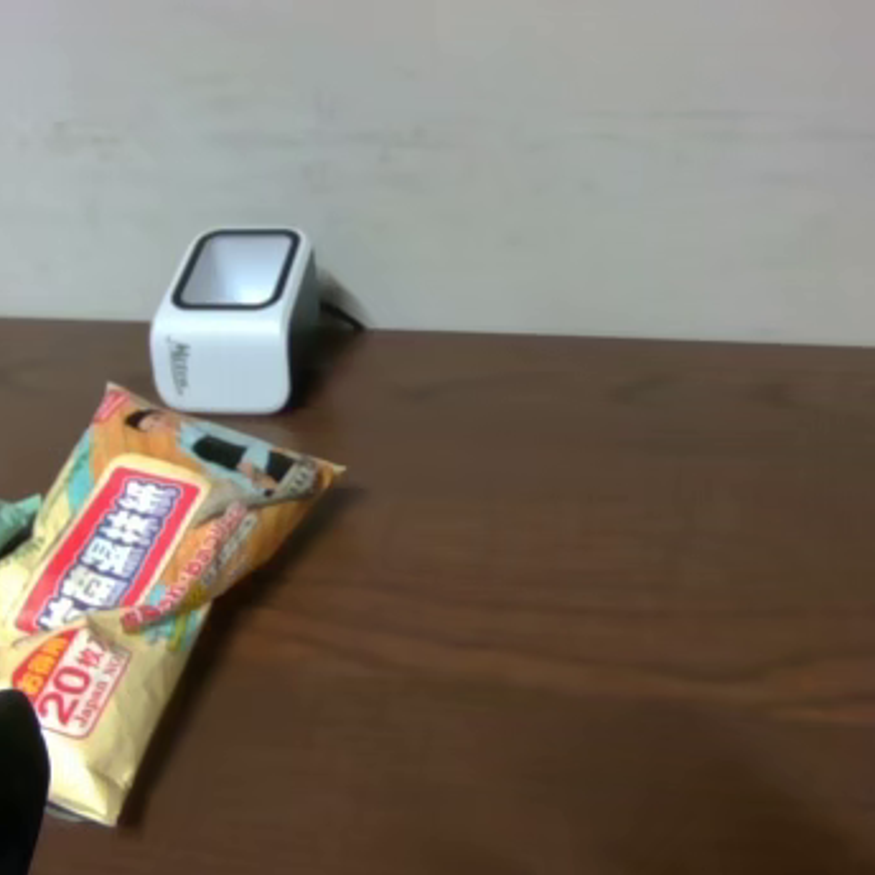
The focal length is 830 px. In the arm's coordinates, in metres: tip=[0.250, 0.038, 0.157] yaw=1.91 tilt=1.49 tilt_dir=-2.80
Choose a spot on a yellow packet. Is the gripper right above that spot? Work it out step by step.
Yellow packet: at (113, 591)
Where the gripper would land: below the image
Gap right in the image ≈ -0.133 m
Gap up in the image ≈ 0.183 m
Image right, in the arm's axes = (cos(yaw), sin(yaw)) = (cos(1.91), sin(1.91)) = (-0.333, 0.943)
Image up, in the arm's axes = (-sin(yaw), cos(yaw)) = (-0.943, -0.333)
Move = gap right * image right + gap up * image up = -0.133 * (-0.333, 0.943) + 0.183 * (-0.943, -0.333) = (-0.128, -0.186) m
Target = tip + move = (0.250, 0.038) + (-0.128, -0.186) = (0.122, -0.148) m
Length of the move = sqrt((-0.128)^2 + (-0.186)^2) = 0.226 m
Lined up (within 0.02 m)? 0.226 >= 0.02, so no
